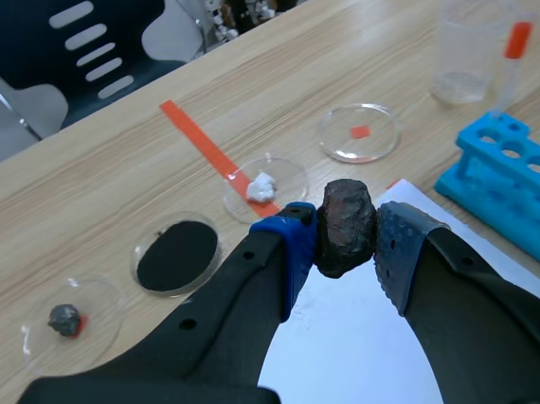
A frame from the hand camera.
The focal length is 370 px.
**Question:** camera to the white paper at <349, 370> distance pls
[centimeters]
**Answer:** ~28.1 centimeters.

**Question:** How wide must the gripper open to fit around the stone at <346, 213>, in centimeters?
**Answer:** ~2.0 centimeters.

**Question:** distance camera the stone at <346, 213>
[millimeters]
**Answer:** ~119 millimeters.

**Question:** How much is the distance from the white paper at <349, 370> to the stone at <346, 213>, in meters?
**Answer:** ~0.202 meters.

